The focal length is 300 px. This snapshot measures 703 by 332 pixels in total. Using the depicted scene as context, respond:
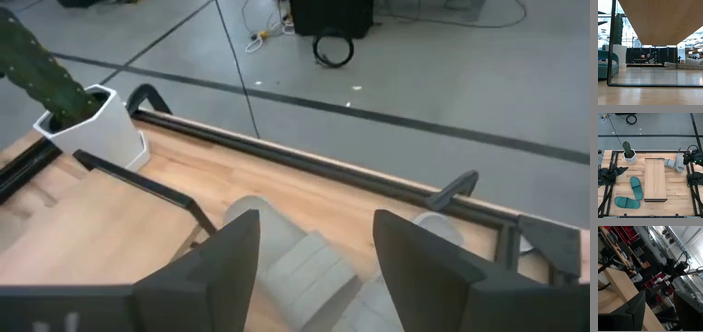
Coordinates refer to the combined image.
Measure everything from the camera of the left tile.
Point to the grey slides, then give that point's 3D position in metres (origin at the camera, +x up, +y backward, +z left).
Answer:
[304, 258], at (-0.108, -0.355, -0.015)

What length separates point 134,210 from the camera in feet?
1.118

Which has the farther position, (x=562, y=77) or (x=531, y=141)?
(x=562, y=77)

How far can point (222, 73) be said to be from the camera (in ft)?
8.041

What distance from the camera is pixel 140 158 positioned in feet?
1.933

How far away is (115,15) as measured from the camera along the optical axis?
12.422ft

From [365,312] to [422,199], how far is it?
200 mm

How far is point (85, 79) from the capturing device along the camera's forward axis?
2853 millimetres

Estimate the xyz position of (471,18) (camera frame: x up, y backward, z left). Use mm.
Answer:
(1148, -2282, -1383)

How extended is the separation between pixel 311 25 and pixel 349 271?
242.6 centimetres

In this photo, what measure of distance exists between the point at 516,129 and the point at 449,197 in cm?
153.4

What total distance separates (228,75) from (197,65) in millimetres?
392

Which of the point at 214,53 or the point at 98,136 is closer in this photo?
the point at 98,136

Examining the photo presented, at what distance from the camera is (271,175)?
523 millimetres

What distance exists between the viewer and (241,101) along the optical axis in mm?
2162

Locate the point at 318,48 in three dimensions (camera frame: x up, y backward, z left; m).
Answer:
(0.952, -2.379, -0.210)

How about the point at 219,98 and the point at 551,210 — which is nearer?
the point at 551,210

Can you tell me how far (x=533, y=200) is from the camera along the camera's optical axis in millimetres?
1296
